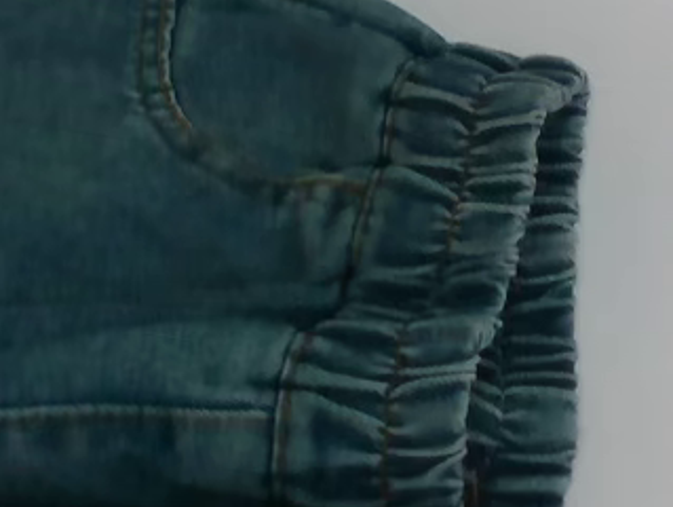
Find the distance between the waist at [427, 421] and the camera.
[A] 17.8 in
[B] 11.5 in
B
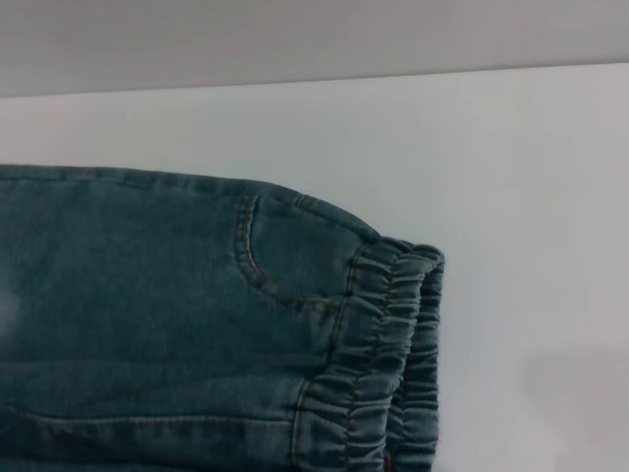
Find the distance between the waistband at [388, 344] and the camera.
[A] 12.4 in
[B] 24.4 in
A
